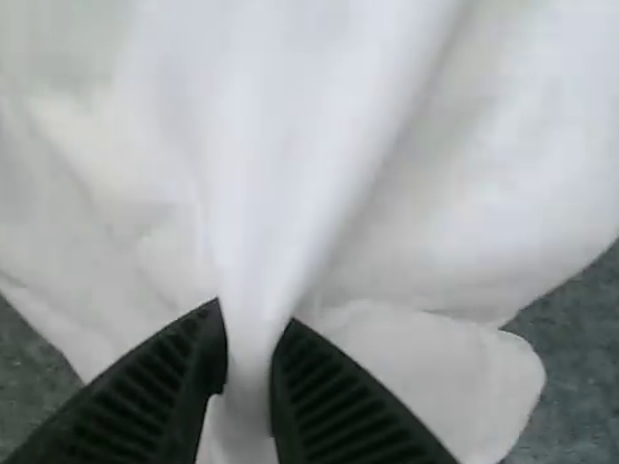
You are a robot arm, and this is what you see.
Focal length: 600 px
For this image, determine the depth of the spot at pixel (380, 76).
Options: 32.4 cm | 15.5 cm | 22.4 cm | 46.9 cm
15.5 cm
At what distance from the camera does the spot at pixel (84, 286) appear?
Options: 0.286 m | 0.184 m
0.184 m
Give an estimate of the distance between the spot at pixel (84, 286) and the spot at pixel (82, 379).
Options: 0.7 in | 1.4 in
1.4 in
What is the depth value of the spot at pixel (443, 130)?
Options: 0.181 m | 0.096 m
0.181 m
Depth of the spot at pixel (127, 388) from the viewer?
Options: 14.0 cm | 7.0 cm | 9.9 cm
9.9 cm
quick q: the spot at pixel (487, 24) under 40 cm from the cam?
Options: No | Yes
Yes
